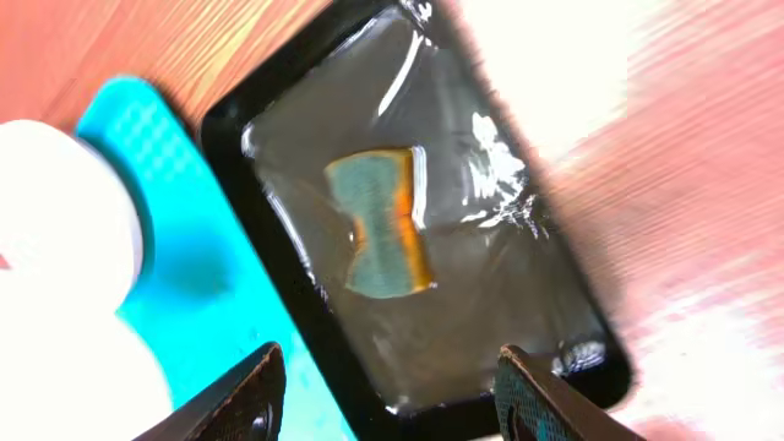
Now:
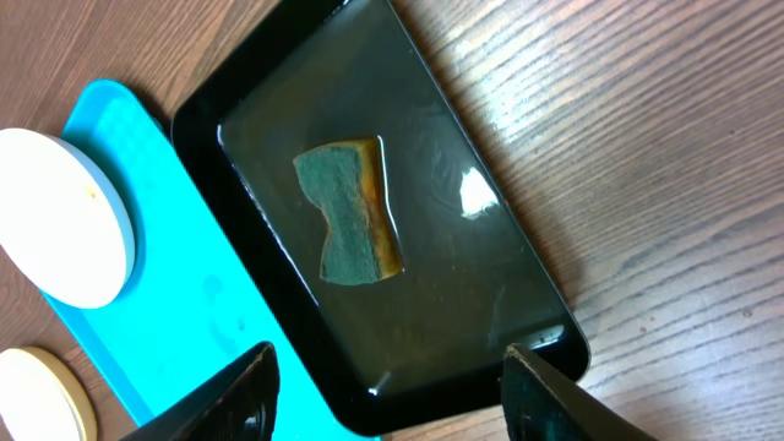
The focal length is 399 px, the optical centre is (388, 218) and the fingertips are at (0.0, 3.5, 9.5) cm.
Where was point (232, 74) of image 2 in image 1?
[265, 76]
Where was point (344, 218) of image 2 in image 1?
[377, 229]
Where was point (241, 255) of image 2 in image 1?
[264, 260]
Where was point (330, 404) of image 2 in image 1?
[348, 420]
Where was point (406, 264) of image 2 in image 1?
[438, 278]
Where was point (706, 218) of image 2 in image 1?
[749, 237]
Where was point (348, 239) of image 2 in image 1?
[380, 250]
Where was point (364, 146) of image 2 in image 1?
[403, 157]
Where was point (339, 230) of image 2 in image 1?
[372, 241]
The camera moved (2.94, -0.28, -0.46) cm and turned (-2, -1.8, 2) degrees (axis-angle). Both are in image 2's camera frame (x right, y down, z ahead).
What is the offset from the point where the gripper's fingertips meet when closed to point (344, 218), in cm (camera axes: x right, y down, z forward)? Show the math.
In image 1: (377, 229)
Lens distortion: small
Without the rotation = (377, 229) rotated by (2, 1.8, -2) degrees = (390, 215)
Parallax in x = 390 - 344 = 46 px
Pixels from centre = 390 - 388 = 2 px
Depth = (focal length * move right - pixels from centre * move ahead) / parallax = (399 * 2.94 - 2 * (-0.46)) / 46 = (1173.06 - (-0.92)) / 46 = 1173.98 / 46 = 25.5 cm
Right of the camera = (x - centre x) * depth / focal length = (344 - 388) * 25.5 / 399 = -2.8 cm
Down from the camera = (y - centre y) * depth / focal length = (218 - 218) * 25.5 / 399 = 0.0 cm
From the fingertips = (right, down, depth) - fingertips = (-2.8, 0.0, 25.5) - (0.0, 3.5, 9.5) = (-2.8, -3.5, 16.0) cm
Between the fingers? no
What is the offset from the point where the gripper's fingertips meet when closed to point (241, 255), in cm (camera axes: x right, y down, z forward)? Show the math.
In image 1: (264, 260)
Lens distortion: small
Without the rotation = (264, 260) rotated by (2, 1.8, -2) degrees = (279, 250)
Parallax in x = 279 - 241 = 38 px
Pixels from centre = 279 - 388 = -109 px
Depth = (focal length * move right - pixels from centre * move ahead) / parallax = (399 * 2.94 - (-109) * (-0.46)) / 38 = (1173.06 - 50.14) / 38 = 1122.92 / 38 = 29.6 cm
Right of the camera = (x - centre x) * depth / focal length = (241 - 388) * 29.6 / 399 = -10.9 cm
Down from the camera = (y - centre y) * depth / focal length = (255 - 218) * 29.6 / 399 = 2.7 cm
From the fingertips = (right, down, depth) - fingertips = (-10.9, 2.7, 29.6) - (0.0, 3.5, 9.5) = (-10.9, -0.8, 20.1) cm
Between the fingers? no
